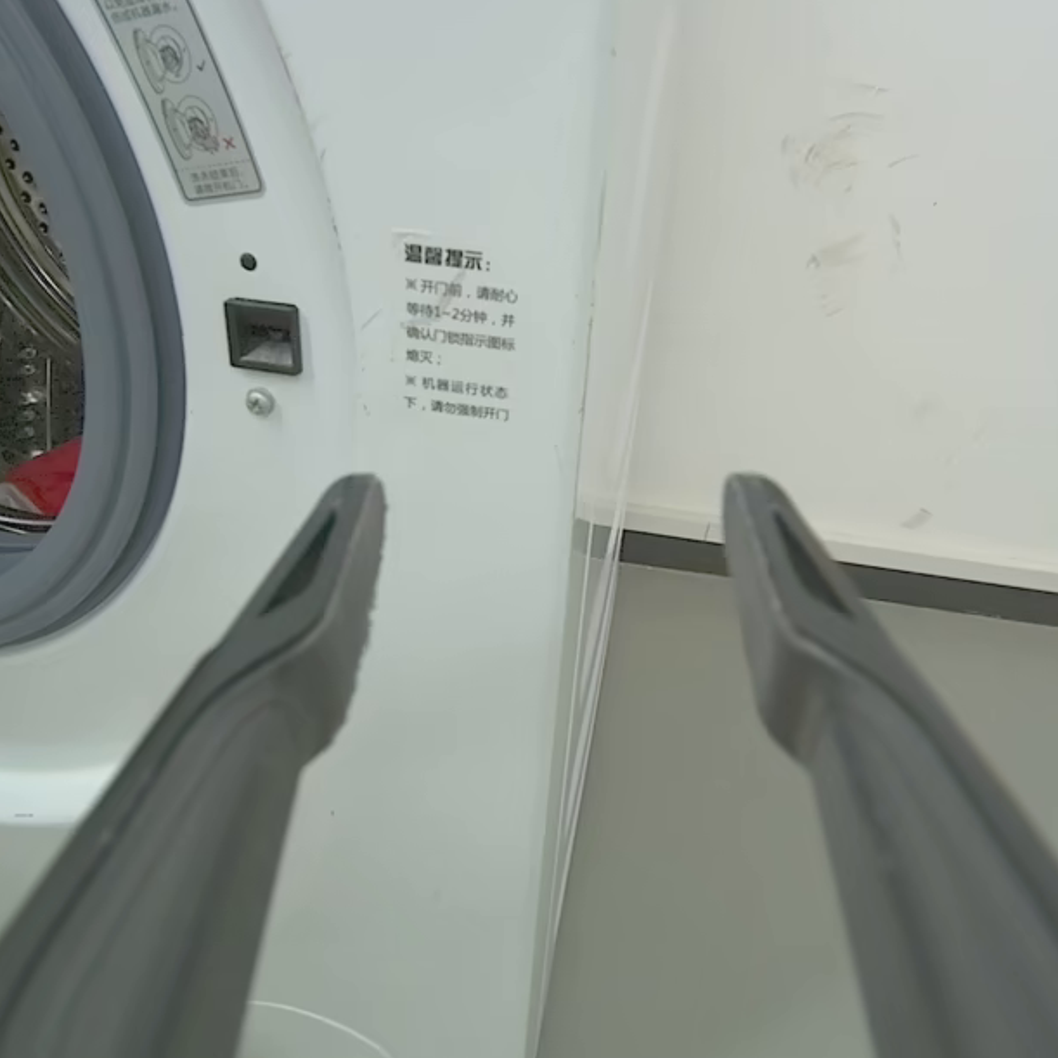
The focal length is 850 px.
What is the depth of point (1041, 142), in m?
0.693
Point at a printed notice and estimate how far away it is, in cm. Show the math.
Position in the image: (456, 341)
Edges: (456, 246), (456, 421)
Apparent size = 421 - 246 = 175 px
Actual size: about 4.7 cm
Depth = focal length * actual size / apparent size = 850 * 4.7 / 175 = 22.8 cm
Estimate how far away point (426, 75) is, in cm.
19.2
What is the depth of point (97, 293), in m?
0.254
